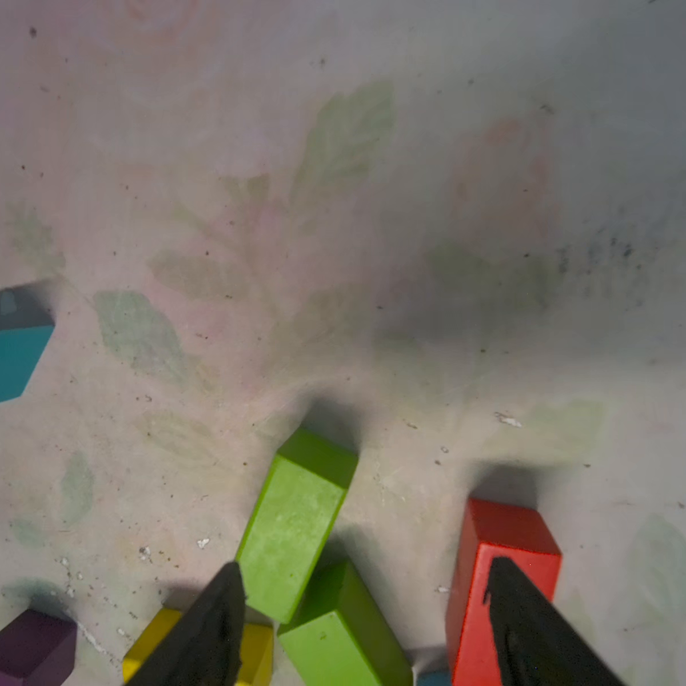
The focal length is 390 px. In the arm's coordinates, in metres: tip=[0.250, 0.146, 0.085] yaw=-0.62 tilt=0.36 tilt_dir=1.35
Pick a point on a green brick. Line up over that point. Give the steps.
Green brick: pixel (304, 489)
Spot straight below the gripper: (381, 451)
Error right in the picture ≈ -0.026 m
Error up in the picture ≈ -0.004 m
Picture right, in the arm's axes = (cos(yaw), sin(yaw)) = (cos(-0.62), sin(-0.62)) = (0.814, -0.581)
Picture up, in the arm's axes = (-sin(yaw), cos(yaw)) = (0.581, 0.814)
Move = error right × picture right + error up × picture up = -0.026 × (0.814, -0.581) + (-0.004) × (0.581, 0.814) = (-0.023, 0.012) m
New position = tip + move = (0.250, 0.146) + (-0.023, 0.012) = (0.227, 0.158) m
Length of the move = √((-0.023)² + 0.012²) = 0.026 m
Lined up already (within 0.02 m)? 0.026 ≥ 0.02, so no
